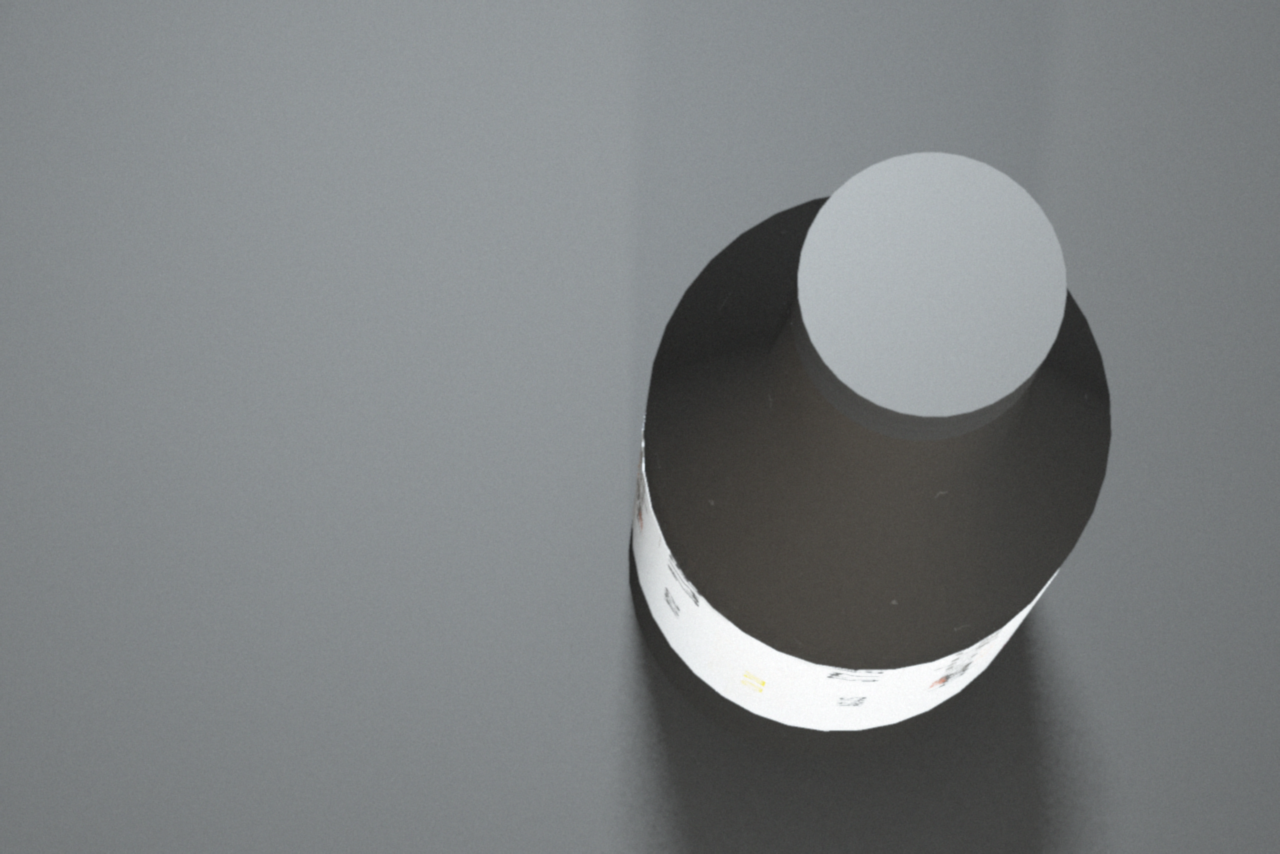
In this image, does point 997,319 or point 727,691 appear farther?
point 727,691

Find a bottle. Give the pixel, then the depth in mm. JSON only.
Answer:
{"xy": [864, 456], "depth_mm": 619}

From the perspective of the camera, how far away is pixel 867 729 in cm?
77.4

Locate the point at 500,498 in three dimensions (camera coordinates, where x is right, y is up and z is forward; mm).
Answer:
(-22, -11, 816)

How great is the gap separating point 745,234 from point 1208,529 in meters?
0.161

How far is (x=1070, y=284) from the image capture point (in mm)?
823

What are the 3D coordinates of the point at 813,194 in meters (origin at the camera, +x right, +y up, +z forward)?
(0.027, 0.036, 0.825)

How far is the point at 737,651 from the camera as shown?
71.7cm

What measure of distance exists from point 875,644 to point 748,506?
1.15 inches

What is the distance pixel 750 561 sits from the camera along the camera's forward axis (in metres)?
0.666

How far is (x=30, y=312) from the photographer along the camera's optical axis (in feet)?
2.688

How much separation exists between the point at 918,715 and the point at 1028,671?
4.2cm

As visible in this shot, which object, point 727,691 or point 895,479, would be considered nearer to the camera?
point 895,479

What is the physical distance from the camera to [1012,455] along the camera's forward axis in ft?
2.110

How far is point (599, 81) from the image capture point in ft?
2.713

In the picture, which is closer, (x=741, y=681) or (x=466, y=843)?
(x=741, y=681)

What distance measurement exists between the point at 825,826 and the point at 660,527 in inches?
4.90

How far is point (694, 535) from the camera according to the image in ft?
2.207
